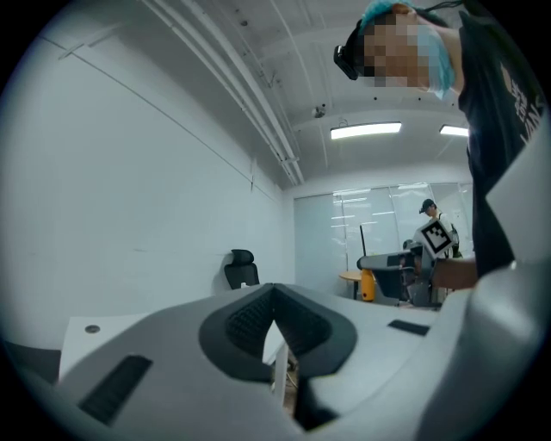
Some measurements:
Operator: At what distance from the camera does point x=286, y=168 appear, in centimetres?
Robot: 244.0 centimetres
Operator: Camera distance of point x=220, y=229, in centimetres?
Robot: 130.3 centimetres
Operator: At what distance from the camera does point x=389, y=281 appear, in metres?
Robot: 0.196 metres
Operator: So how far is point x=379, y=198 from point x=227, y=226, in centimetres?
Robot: 289.9 centimetres
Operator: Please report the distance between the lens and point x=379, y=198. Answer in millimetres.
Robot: 2278 millimetres
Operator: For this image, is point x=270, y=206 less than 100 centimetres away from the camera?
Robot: No
